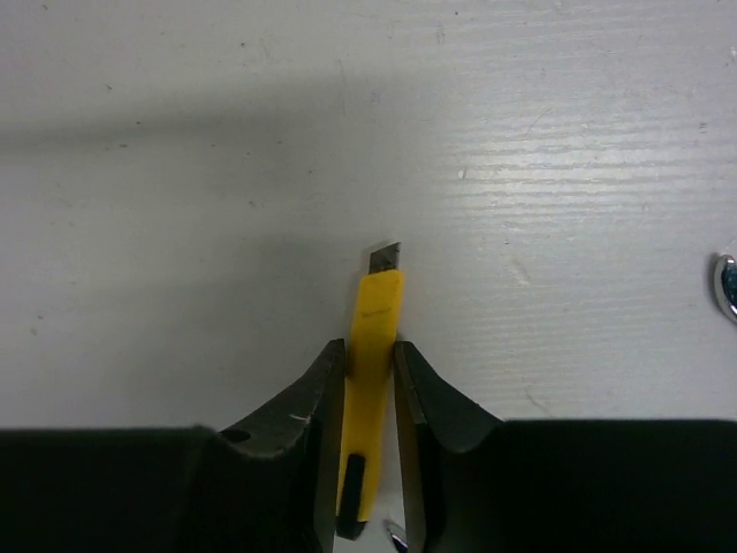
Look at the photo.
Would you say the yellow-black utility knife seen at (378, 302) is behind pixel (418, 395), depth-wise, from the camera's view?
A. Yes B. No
A
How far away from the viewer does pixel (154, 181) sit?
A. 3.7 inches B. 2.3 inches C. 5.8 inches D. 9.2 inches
C
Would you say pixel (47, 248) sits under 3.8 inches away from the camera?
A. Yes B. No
B
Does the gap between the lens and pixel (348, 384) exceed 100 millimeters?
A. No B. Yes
B
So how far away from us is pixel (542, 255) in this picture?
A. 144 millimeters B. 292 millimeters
A
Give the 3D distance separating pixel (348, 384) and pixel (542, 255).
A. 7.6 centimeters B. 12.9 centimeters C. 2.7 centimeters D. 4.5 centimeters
A
